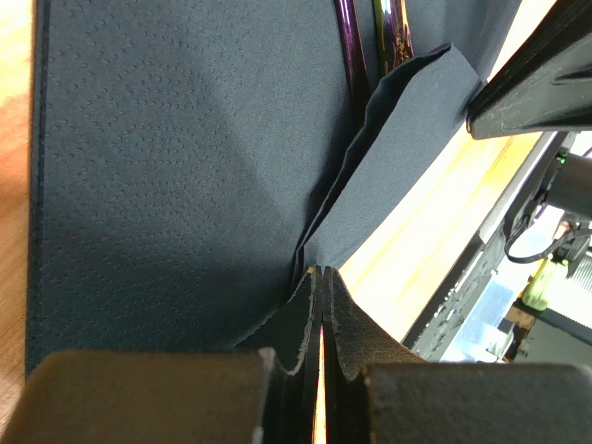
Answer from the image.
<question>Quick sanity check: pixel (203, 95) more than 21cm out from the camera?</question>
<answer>no</answer>
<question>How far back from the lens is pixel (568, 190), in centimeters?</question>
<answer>about 41.1cm</answer>
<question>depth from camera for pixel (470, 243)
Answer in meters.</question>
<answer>about 0.363m</answer>
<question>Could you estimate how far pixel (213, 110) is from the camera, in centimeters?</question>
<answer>about 8.8cm</answer>
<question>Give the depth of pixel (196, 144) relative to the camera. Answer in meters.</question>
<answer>about 0.089m</answer>
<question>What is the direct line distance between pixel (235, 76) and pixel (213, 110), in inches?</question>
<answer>about 0.3in</answer>
